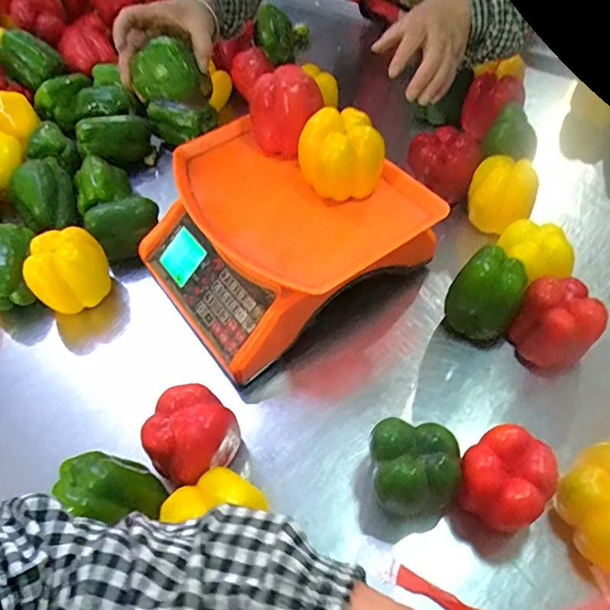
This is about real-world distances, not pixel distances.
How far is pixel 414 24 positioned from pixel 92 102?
507 millimetres

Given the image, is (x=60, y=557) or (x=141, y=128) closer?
(x=60, y=557)

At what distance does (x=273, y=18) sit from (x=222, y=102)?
0.169m

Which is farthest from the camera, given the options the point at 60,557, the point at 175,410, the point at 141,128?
the point at 141,128

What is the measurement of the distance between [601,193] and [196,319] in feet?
1.954

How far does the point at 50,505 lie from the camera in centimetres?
31.1

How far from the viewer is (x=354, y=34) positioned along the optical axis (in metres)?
1.078

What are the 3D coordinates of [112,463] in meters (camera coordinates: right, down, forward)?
(-0.159, 0.131, 0.437)

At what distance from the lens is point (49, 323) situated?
673 mm

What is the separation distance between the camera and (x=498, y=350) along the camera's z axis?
61.0 centimetres

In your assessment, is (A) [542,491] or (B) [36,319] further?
(B) [36,319]

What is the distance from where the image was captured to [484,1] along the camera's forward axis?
0.652 meters

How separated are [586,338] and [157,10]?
57.5 cm

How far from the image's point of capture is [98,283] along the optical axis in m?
0.644

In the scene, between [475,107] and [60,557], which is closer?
[60,557]

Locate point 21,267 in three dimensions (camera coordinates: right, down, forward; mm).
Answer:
(-334, -44, 625)

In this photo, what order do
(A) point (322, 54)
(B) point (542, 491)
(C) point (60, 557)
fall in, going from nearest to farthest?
(C) point (60, 557), (B) point (542, 491), (A) point (322, 54)

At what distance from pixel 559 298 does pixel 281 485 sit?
0.340 metres

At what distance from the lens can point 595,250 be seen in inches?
27.31

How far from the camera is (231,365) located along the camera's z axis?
0.559 metres

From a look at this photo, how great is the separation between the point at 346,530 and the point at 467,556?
0.368 ft

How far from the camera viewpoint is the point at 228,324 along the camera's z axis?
1.931 ft

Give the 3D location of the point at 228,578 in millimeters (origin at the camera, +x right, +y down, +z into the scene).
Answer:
(-41, 148, 286)
